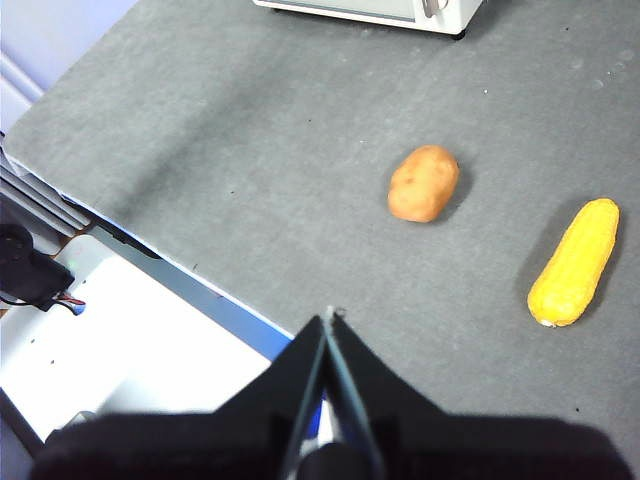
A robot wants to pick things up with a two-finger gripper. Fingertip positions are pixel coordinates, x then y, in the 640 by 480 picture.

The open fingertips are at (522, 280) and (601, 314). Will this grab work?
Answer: Yes

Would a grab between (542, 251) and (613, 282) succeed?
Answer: Yes

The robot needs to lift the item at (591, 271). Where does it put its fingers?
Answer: [[543, 249], [614, 281]]

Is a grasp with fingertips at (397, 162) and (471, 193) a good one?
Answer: Yes

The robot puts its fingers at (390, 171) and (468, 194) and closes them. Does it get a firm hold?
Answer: Yes

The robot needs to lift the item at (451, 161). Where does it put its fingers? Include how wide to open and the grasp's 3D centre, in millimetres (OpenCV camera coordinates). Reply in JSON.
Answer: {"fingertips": [[386, 176], [465, 199]], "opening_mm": 90, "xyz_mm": [101, -53, 474]}

